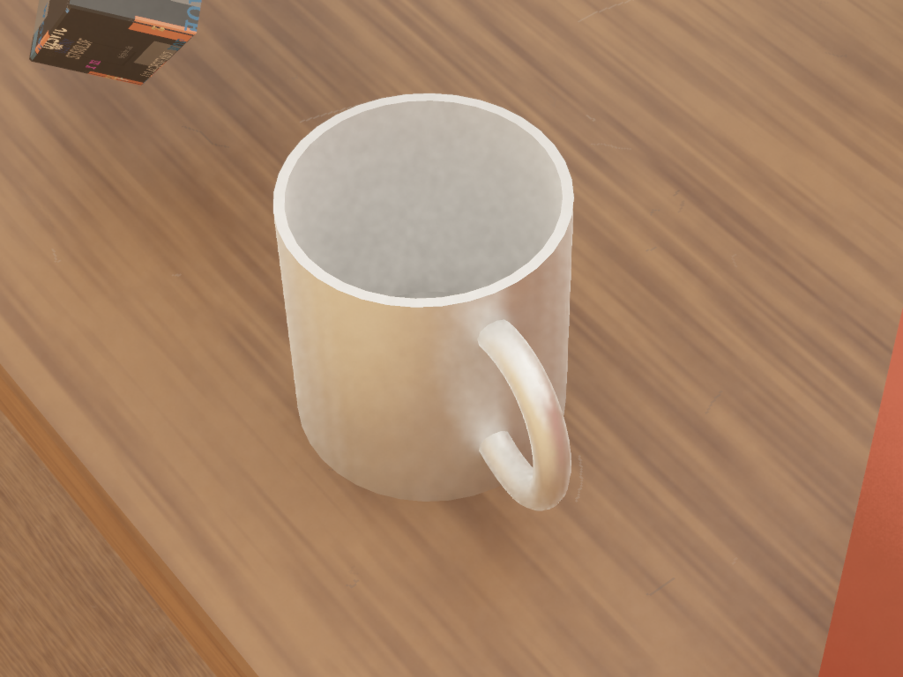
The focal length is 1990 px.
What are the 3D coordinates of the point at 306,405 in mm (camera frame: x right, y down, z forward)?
(-42, 19, 575)

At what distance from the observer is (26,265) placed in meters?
0.638

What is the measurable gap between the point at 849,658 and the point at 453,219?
0.762 feet

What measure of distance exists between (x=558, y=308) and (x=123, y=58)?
0.184 metres

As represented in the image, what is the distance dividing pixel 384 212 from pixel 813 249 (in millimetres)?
143

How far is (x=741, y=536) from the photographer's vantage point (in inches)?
22.21

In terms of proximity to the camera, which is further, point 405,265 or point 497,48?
point 497,48

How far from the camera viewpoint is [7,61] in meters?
0.703

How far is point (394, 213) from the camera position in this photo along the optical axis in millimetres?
594

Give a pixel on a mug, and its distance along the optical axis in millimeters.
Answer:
[430,360], 527 millimeters

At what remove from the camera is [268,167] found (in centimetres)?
66.5

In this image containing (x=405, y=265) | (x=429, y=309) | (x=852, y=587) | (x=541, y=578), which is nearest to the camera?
(x=852, y=587)

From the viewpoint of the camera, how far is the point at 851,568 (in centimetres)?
38.4

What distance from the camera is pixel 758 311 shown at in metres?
0.619

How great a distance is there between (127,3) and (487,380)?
0.164 m

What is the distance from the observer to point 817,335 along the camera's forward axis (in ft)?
2.010

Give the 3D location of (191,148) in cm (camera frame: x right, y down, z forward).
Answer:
(-8.8, -6.4, 67.2)
